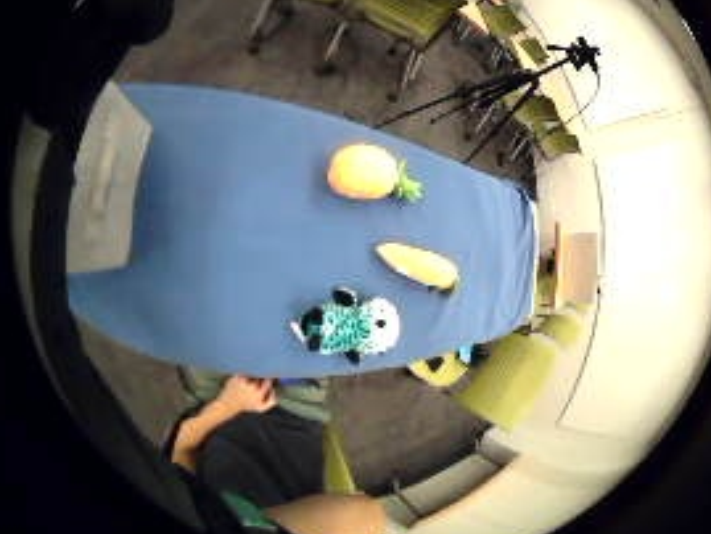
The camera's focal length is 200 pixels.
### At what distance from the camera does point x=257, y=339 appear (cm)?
29.5 centimeters

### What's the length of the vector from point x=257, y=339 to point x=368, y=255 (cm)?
23.1 centimeters

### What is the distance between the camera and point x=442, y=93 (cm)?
115.3 centimeters

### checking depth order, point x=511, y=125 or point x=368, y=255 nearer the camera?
point x=368, y=255

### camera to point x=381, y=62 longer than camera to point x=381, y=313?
yep

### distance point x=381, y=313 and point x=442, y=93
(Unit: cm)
182.9 centimeters

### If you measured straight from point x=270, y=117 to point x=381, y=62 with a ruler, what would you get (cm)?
141.3 centimeters

